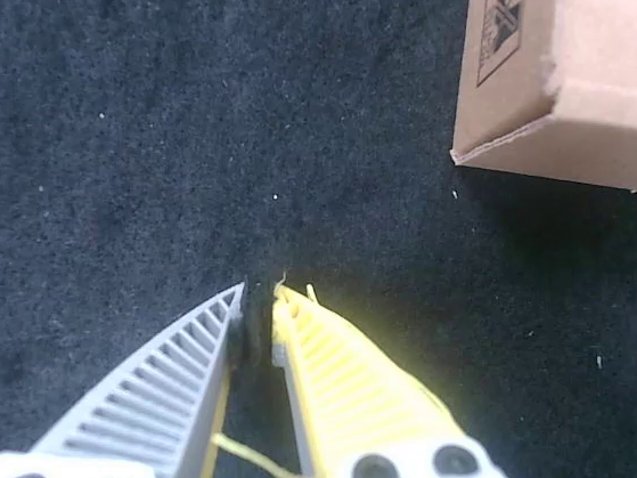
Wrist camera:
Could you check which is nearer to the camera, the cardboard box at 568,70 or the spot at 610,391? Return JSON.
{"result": "cardboard box at 568,70"}
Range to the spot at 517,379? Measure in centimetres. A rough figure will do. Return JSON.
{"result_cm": 13}
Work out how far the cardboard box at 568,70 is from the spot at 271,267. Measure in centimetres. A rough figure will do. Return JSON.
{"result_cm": 8}
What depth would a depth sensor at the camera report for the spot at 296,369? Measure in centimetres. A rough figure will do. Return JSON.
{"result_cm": 10}
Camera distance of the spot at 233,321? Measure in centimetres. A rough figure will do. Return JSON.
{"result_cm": 11}
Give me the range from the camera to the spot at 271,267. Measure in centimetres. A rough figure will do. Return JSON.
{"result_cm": 14}
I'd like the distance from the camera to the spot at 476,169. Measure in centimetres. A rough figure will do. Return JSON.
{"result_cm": 14}
